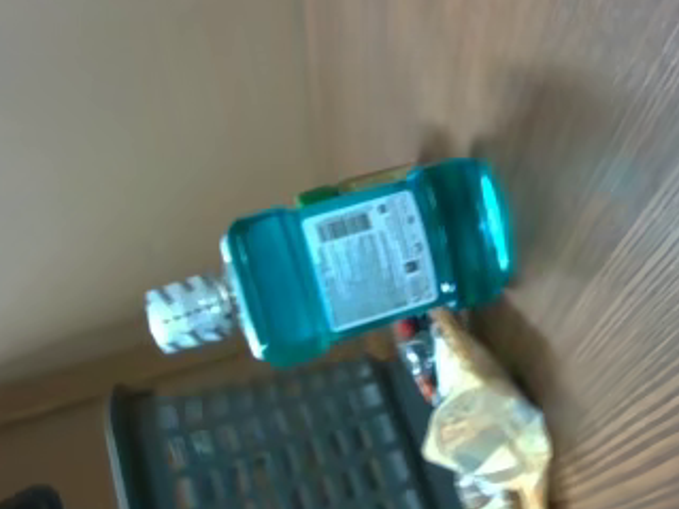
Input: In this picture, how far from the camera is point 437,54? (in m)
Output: 0.364m
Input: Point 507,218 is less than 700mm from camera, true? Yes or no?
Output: yes
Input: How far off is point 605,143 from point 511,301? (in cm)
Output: 14.4cm
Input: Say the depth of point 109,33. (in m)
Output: 0.695m
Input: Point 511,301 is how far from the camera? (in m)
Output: 0.355m
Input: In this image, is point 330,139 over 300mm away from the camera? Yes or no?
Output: yes
